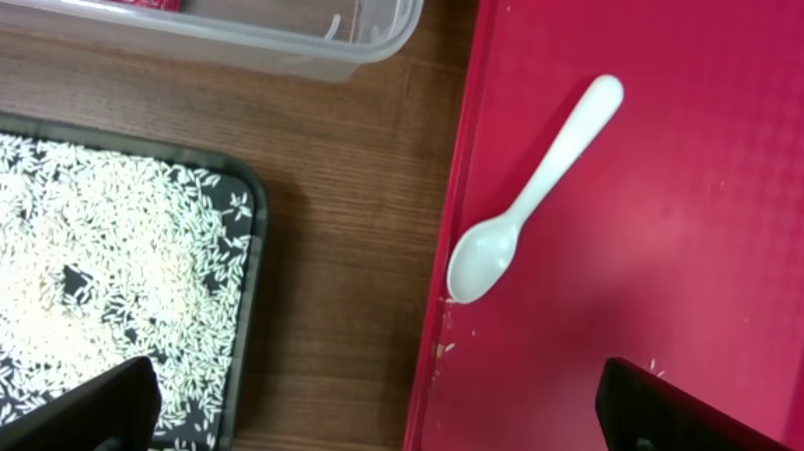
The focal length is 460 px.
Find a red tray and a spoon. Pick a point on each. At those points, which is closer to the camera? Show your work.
Red tray: at (663, 276), depth ≈ 29.2 cm
Spoon: at (488, 244), depth ≈ 26.0 cm
Depths: 26.0 < 29.2
Closer to the camera: spoon
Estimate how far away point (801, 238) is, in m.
0.310
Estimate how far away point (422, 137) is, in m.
0.257
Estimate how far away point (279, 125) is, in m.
0.242
